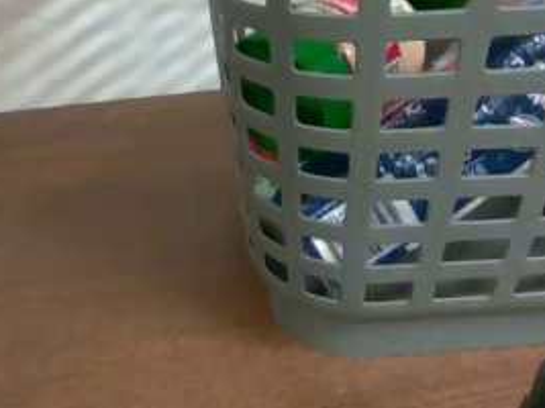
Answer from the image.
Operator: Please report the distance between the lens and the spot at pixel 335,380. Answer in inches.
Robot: 13 inches
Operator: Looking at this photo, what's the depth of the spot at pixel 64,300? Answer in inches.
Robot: 15 inches
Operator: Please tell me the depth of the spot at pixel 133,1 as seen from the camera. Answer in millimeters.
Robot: 566 millimeters
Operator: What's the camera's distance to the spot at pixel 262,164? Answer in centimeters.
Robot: 28 centimeters
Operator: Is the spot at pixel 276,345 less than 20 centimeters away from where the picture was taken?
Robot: nope
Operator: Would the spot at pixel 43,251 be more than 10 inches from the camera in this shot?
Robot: yep
